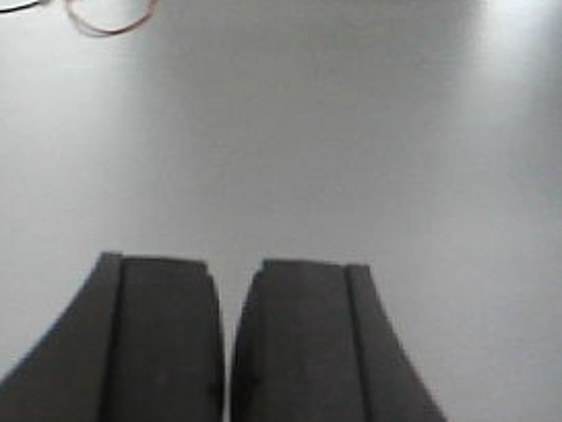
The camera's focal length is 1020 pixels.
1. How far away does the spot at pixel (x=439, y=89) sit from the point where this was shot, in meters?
Somewhere near 2.24 m.
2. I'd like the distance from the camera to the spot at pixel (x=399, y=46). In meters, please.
2.43 m.
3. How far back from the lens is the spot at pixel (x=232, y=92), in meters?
About 2.14 m.
